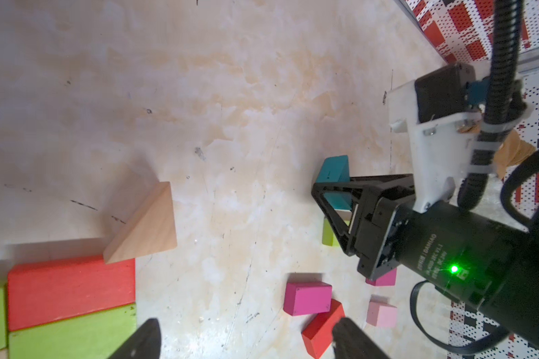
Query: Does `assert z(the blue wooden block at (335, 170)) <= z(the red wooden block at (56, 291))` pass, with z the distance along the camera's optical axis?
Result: No
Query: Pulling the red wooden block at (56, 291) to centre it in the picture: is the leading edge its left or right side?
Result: Right
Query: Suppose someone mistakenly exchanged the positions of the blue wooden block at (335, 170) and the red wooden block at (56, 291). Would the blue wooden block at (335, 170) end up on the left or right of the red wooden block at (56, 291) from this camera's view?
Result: Left
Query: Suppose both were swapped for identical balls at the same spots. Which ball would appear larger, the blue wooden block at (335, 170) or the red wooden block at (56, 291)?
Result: The red wooden block
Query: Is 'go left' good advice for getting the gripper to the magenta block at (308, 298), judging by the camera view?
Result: No
